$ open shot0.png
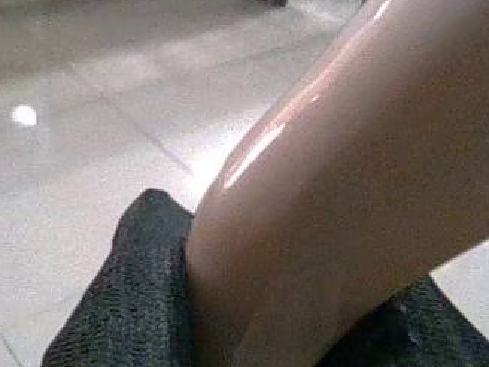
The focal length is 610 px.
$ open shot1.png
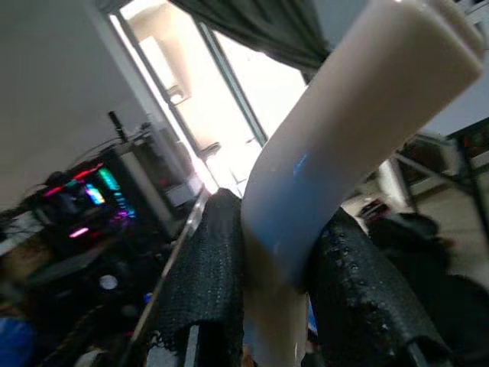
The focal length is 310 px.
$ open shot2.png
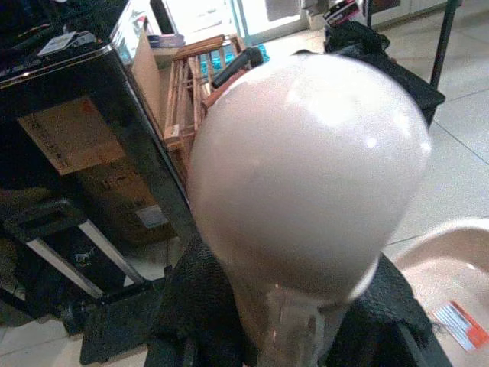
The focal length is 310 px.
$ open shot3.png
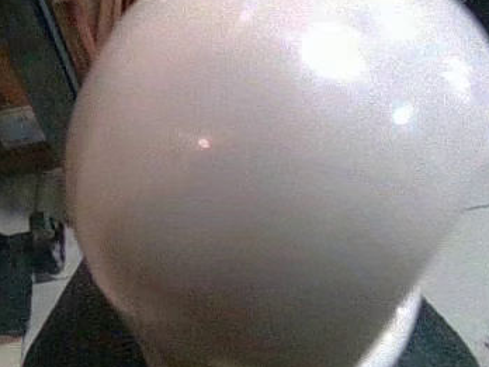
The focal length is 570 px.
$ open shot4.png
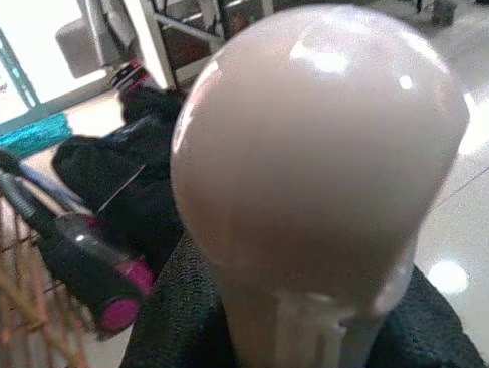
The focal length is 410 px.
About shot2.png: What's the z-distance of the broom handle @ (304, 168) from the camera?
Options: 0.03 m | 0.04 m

0.04 m

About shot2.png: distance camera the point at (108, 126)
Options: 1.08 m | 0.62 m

0.62 m

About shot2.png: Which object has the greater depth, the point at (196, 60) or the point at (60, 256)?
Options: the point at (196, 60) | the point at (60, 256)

the point at (196, 60)

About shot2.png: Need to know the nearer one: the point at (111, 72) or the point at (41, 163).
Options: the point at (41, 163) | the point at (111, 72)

the point at (111, 72)

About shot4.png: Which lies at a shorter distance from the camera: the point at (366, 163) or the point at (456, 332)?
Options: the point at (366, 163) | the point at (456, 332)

the point at (366, 163)

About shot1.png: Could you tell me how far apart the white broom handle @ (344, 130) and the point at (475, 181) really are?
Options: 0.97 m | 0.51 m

0.97 m

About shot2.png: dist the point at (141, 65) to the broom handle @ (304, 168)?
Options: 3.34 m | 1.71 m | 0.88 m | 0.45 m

0.88 m

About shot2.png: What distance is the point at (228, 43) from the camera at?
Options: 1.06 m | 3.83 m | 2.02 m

1.06 m

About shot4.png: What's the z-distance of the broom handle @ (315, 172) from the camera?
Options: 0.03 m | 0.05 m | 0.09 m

0.05 m

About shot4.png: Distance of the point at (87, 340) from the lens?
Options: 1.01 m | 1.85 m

1.01 m

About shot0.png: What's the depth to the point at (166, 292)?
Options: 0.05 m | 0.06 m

0.06 m

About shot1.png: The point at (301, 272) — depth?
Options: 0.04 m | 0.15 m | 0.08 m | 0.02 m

0.08 m

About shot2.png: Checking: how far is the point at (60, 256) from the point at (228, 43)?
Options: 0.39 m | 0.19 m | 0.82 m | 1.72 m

0.82 m

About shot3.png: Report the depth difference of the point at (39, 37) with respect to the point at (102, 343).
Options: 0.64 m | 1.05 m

0.64 m

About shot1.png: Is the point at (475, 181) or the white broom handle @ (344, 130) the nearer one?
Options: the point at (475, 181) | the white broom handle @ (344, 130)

the white broom handle @ (344, 130)

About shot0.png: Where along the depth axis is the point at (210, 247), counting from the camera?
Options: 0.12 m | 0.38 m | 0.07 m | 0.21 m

0.07 m

